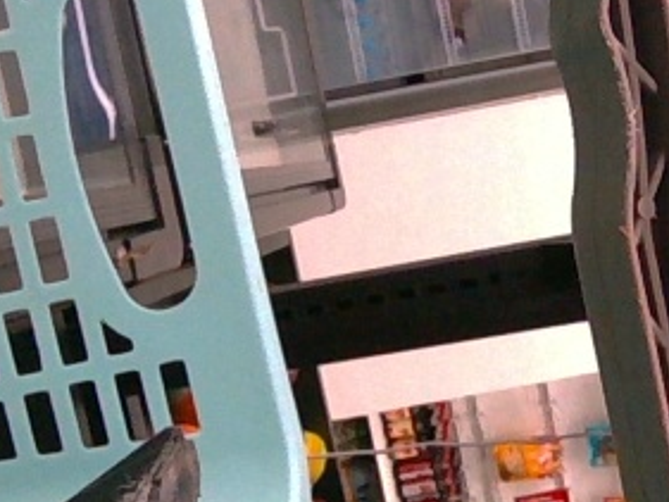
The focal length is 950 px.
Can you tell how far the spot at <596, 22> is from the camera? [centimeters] Maybe 11.5 cm.
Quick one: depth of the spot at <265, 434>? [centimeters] The depth is 31.7 cm.
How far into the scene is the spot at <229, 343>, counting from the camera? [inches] It's 12.6 in away.
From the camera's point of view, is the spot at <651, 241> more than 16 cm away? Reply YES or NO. NO
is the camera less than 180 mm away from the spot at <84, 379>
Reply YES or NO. NO
